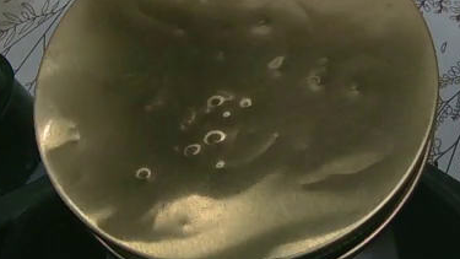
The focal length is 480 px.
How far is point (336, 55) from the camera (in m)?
0.093
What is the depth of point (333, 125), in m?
0.087
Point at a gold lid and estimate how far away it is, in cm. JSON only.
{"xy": [234, 108], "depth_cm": 9.0}
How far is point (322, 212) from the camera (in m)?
0.080
